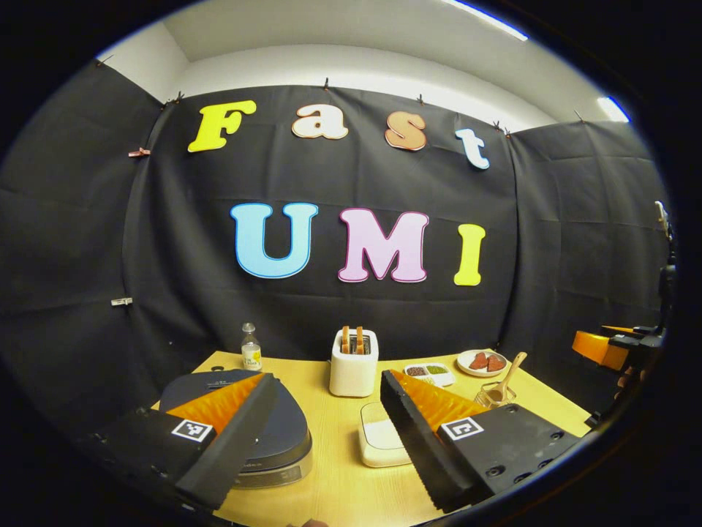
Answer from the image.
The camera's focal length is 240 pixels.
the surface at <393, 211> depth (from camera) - 86.3 cm
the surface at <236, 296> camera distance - 75.2 cm
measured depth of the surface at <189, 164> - 72.2 cm
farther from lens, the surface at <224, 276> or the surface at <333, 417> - the surface at <224, 276>
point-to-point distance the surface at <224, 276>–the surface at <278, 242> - 24.1 cm
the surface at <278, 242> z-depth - 78.9 cm
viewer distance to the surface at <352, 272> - 82.8 cm
